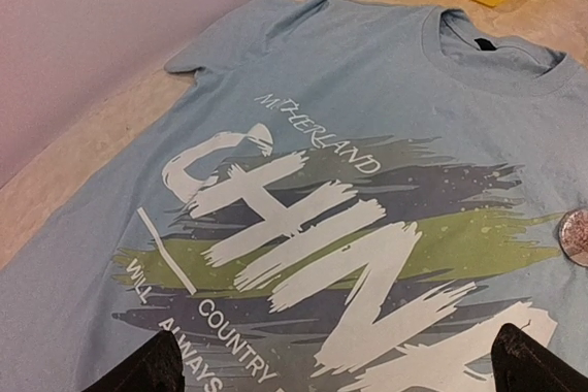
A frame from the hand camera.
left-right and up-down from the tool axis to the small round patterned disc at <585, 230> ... Right: 17.0 cm; down: 3.7 cm.
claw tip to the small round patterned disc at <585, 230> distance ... 20.1 cm.
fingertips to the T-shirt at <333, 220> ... 15.8 cm.
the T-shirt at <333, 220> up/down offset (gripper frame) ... Down: 5.3 cm.
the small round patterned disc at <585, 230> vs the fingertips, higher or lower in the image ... Higher.
